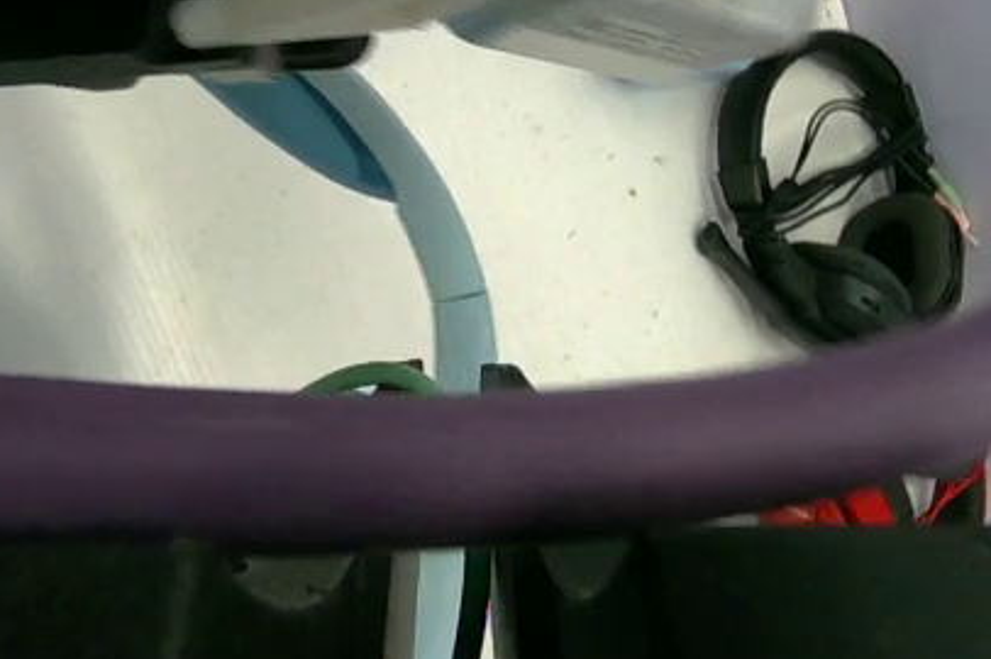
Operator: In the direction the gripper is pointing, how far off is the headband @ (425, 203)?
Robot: 4.5 centimeters
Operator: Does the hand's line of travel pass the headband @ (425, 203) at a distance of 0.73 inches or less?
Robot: yes
